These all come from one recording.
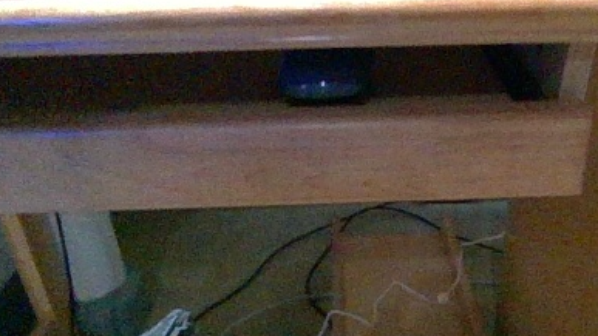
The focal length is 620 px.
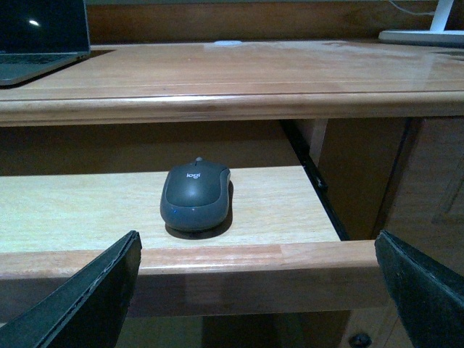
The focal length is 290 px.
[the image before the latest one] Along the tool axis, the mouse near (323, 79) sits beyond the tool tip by 9 inches.
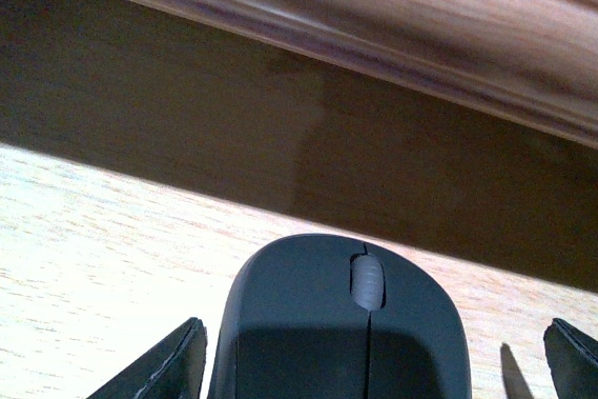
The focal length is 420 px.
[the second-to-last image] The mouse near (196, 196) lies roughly 5 inches from the fingertips.
